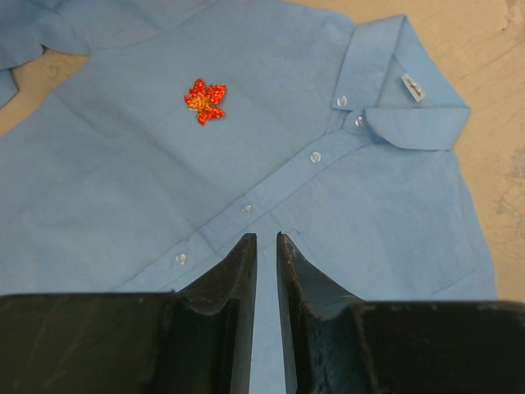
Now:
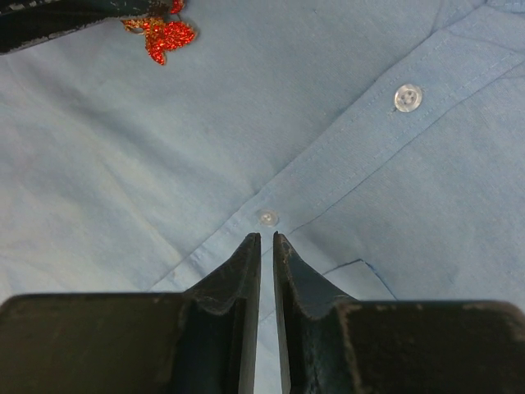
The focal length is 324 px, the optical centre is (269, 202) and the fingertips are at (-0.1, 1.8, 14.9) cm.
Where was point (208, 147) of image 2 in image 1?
[221, 169]
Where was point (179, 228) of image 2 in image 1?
[195, 213]
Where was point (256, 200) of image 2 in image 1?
[243, 199]
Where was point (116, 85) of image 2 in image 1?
[173, 133]
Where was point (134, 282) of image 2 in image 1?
[155, 248]
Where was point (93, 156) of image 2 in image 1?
[148, 168]
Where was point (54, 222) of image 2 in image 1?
[104, 207]
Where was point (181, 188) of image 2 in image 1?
[200, 190]
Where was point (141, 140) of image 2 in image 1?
[182, 162]
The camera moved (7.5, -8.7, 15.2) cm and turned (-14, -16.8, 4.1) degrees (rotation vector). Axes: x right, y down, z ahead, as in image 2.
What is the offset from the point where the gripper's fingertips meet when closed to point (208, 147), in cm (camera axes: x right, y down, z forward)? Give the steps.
Match in image 1: (221, 169)
Lens distortion: small
Without the rotation = (221, 169) rotated by (14, 16.8, -4.1) degrees = (312, 85)
Shift in x = 312 - 208 = 104 px
Pixels from centre = 312 - 269 = 43 px
Depth = (focal length · move right - pixels from centre · move ahead) / shift = (324 · 7.5 - 43 · 15.2) / 104 = (2430 - 653.6) / 104 = 1776.4 / 104 = 17.1 cm
Right of the camera = (x - centre x) · depth / focal length = (208 - 269) · 17.1 / 324 = -3.2 cm
Down from the camera = (y - centre y) · depth / focal length = (147 - 202) · 17.1 / 324 = -2.9 cm
From the fingertips = (right, down, depth) - fingertips = (-3.2, -2.9, 17.1) - (-0.1, 1.8, 14.9) = (-3.1, -4.7, 2.2) cm
If I closed now, would that point be between the fingertips? no
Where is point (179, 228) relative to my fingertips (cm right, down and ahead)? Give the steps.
Match in image 1: (195, 213)
Lens distortion: small
Without the rotation = (195, 213) rotated by (14, 16.8, -4.1) degrees = (289, 135)
Shift in x = 289 - 179 = 110 px
Pixels from centre = 289 - 269 = 20 px
Depth = (focal length · move right - pixels from centre · move ahead) / shift = (324 · 7.5 - 20 · 15.2) / 110 = (2430 - 304) / 110 = 2126 / 110 = 19.3 cm
Right of the camera = (x - centre x) · depth / focal length = (179 - 269) · 19.3 / 324 = -5.4 cm
Down from the camera = (y - centre y) · depth / focal length = (228 - 202) · 19.3 / 324 = 1.5 cm
From the fingertips = (right, down, depth) - fingertips = (-5.4, 1.5, 19.3) - (-0.1, 1.8, 14.9) = (-5.3, -0.3, 4.4) cm
If I closed now, would that point be between the fingertips? no
